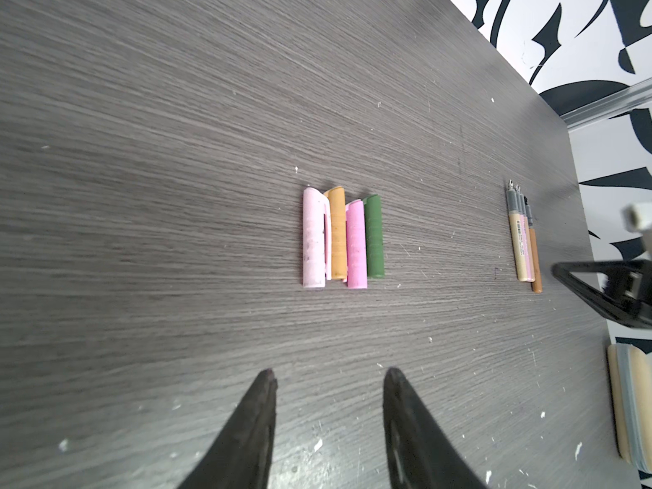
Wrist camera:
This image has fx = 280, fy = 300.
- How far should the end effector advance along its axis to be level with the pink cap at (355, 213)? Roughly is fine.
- About 12 centimetres.
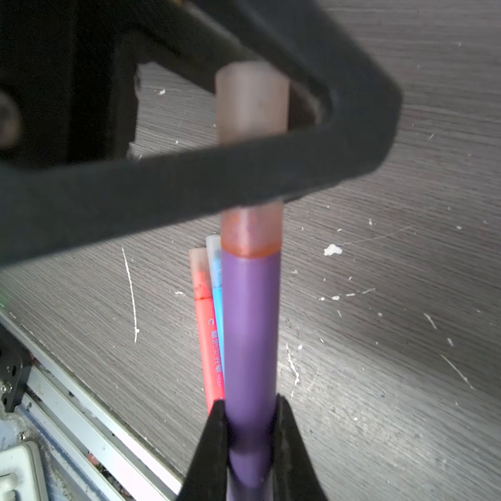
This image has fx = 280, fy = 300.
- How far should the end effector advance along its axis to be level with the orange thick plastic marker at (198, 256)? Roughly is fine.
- About 12 centimetres.
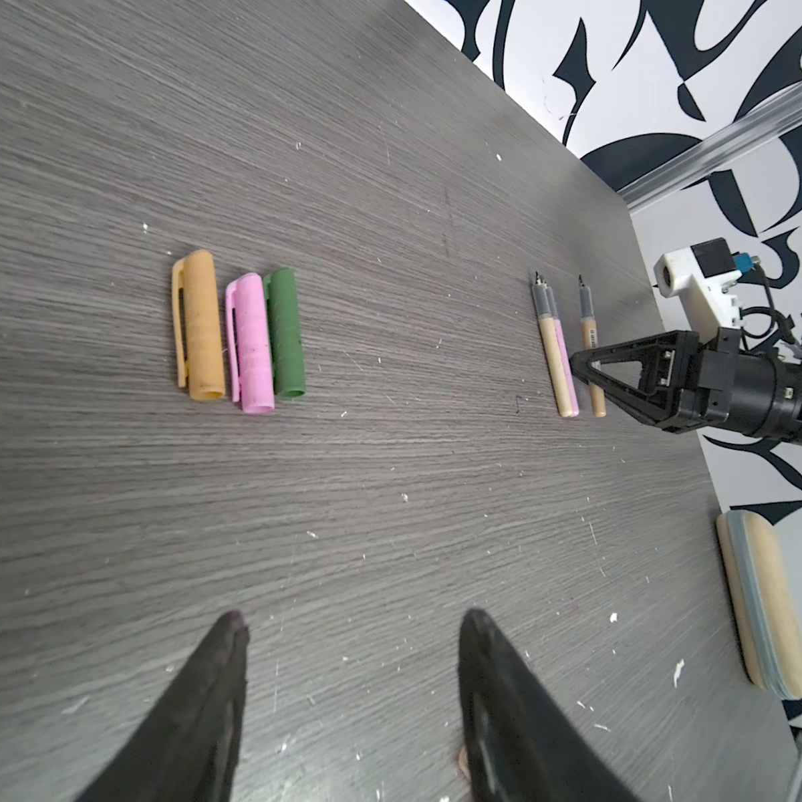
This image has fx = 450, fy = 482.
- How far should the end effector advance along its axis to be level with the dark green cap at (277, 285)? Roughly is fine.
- About 14 centimetres.
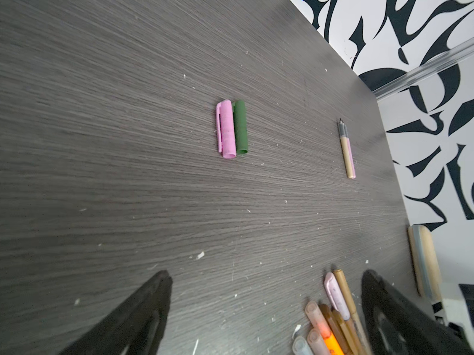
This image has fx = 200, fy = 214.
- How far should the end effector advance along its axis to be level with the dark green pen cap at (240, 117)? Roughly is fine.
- About 15 centimetres.
